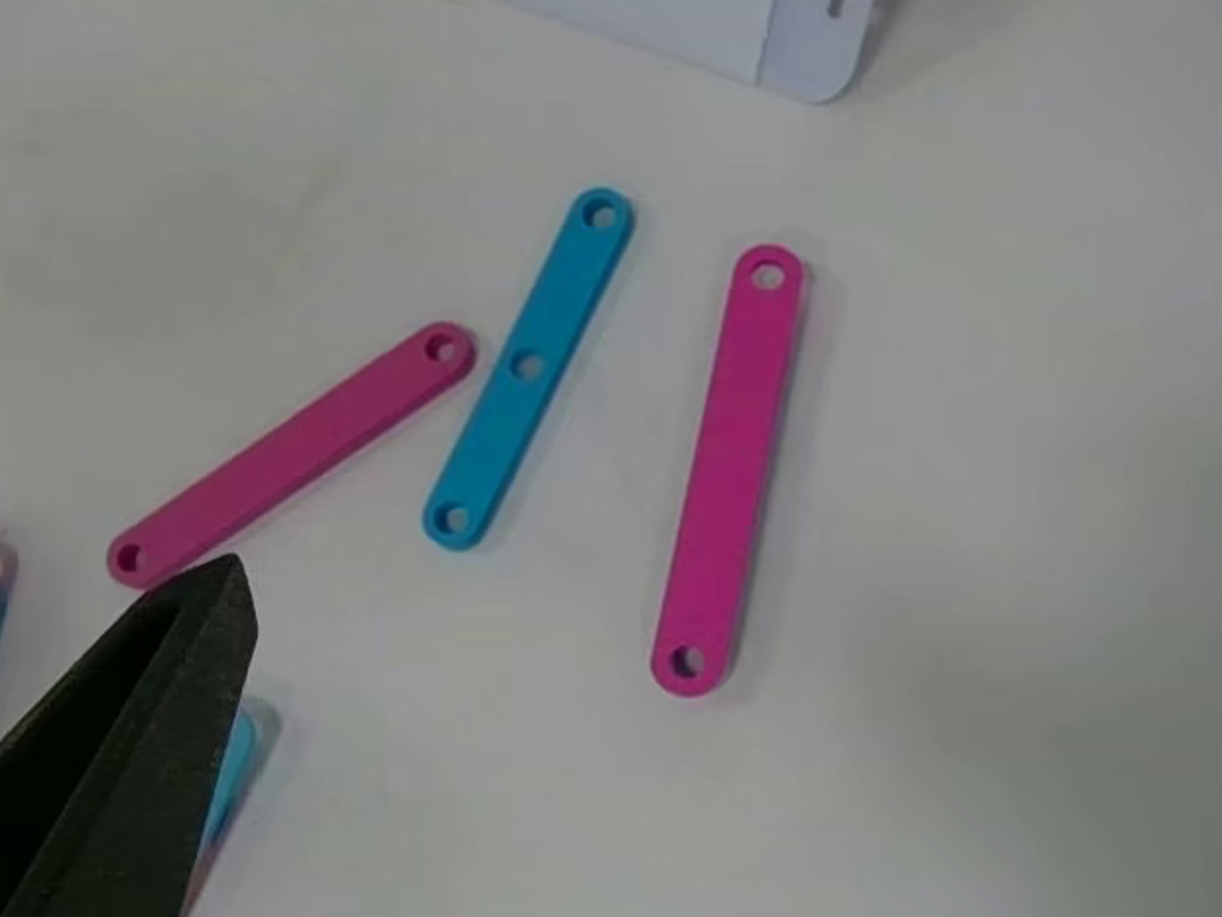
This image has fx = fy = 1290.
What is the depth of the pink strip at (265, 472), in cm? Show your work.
True size ≈ 13.1 cm
Edge pixels: (115, 576), (467, 334)
Size in the image = √((467 − 115)² + (576 − 334)²) = 427 px
Depth = focal length × true size ÷ size in the image = 1290 × 13.1 ÷ 427 = 39.6 cm
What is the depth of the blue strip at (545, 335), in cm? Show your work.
True size ≈ 11.9 cm
Edge pixels: (442, 545), (615, 194)
Size in the image = √((615 − 442)² + (545 − 194)²) = 391 px
Depth = focal length × true size ÷ size in the image = 1290 × 11.9 ÷ 391 = 39.3 cm
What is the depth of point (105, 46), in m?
0.437
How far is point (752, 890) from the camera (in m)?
0.344
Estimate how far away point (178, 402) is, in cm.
40.3
